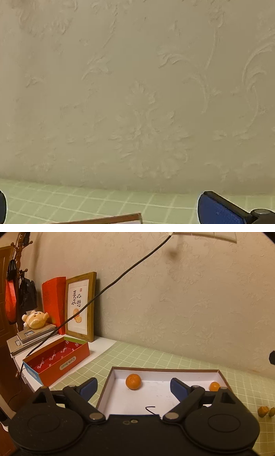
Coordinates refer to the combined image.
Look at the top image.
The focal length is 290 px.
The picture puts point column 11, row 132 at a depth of 591 millimeters.
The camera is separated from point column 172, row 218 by 405 millimeters.
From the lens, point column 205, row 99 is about 417 millimeters away.
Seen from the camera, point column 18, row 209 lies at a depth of 487 millimeters.
